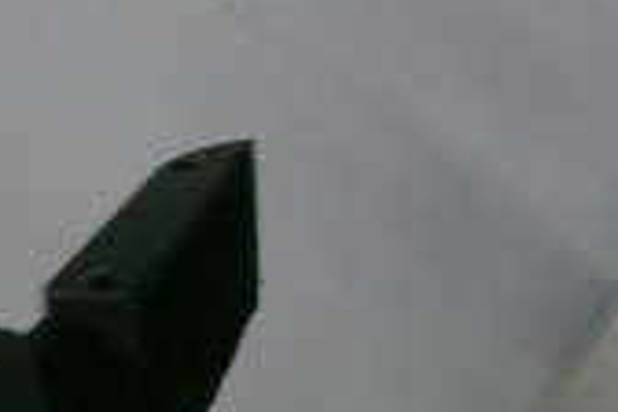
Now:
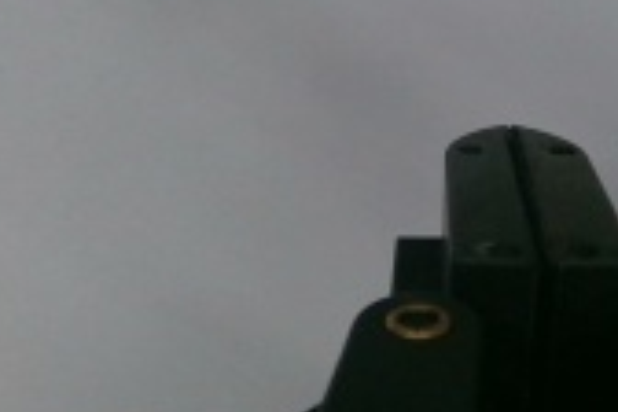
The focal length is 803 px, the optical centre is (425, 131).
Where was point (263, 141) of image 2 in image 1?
[490, 21]
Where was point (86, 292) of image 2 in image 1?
[346, 127]
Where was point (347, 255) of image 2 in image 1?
[557, 116]
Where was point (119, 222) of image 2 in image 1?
[373, 76]
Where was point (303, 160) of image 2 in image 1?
[523, 37]
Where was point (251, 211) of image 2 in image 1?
[479, 75]
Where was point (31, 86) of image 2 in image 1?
out of view
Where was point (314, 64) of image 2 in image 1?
out of view
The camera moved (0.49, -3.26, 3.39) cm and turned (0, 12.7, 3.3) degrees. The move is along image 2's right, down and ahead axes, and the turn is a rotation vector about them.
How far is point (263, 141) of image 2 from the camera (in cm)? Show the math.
Match in image 1: (490, 21)
Lens distortion: small
Corrected for the turn = (490, 21) rotated by (0, -12.7, -3.3) degrees = (305, 22)
Shift in y = 22 - 141 = -119 px
Pixels from centre = 22 - 131 = -109 px
Depth = (focal length * move down - pixels from centre * move ahead) / shift = (803 * (-3.26) - (-109) * 3.39) / (-119) = (-2617.78 - (-369.51)) / (-119) = -2248.27 / (-119) = 18.9 cm
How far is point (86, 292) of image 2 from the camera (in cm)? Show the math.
Match in image 1: (346, 127)
Lens distortion: small
Corrected for the turn = (346, 127) rotated by (0, -12.7, -3.3) degrees = (159, 137)
Shift in y = 137 - 292 = -155 px
Pixels from centre = 137 - 131 = 6 px
Depth = (focal length * move down - pixels from centre * move ahead) / shift = (803 * (-3.26) - 6 * 3.39) / (-155) = (-2617.78 - 20.34) / (-155) = -2638.12 / (-155) = 17.0 cm
